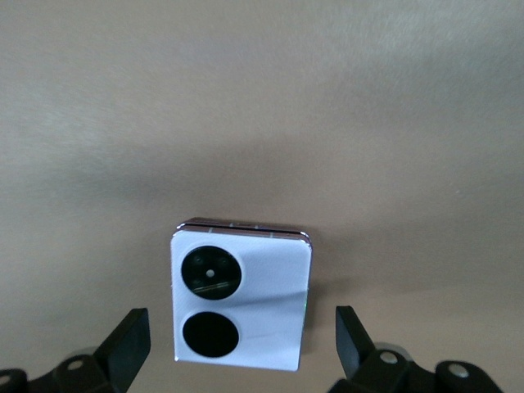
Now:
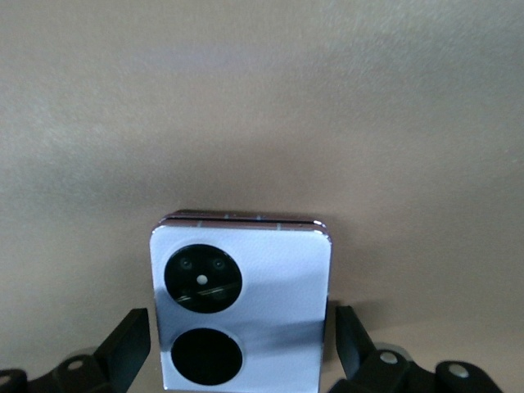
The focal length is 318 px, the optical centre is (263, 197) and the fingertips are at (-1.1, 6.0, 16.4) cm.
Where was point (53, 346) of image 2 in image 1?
[77, 315]
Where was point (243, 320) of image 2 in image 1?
[240, 306]
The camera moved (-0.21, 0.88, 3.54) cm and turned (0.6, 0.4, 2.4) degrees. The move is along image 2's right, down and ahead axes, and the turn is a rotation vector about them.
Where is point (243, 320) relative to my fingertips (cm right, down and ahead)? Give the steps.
Match in image 1: (240, 306)
Lens distortion: small
With the camera's turn undone = (240, 306) rotated by (-0.6, -0.4, -2.4) degrees = (242, 311)
Parallax in y = 311 - 320 = -9 px, too small to triangulate
Estimated depth: about 13.1 cm
Right of the camera = (x - centre x) * depth / focal length = (243 - 263) * 13.1 / 318 = -0.8 cm
Down from the camera = (y - centre y) * depth / focal length = (320 - 197) * 13.1 / 318 = 5.1 cm
Offset = (right, down, depth) - fingertips = (-0.8, 5.1, 13.1) - (-1.1, 6.0, 16.4) = (0.3, -0.9, -3.3) cm
Is that point where the fingertips would close? maybe
